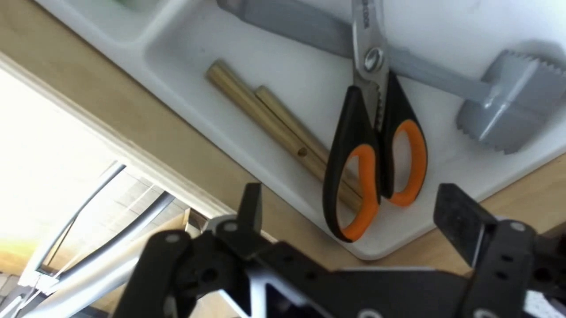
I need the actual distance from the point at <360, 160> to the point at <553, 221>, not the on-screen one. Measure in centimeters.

12.7

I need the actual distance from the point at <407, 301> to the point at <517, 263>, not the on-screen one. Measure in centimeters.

3.4

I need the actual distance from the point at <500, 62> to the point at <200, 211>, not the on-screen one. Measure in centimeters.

20.7

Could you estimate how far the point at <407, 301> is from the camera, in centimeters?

8.4

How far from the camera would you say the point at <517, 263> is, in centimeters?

8.9

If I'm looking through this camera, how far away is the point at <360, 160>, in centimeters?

21.0

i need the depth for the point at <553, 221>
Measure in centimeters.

20.5

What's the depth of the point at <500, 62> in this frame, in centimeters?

21.0

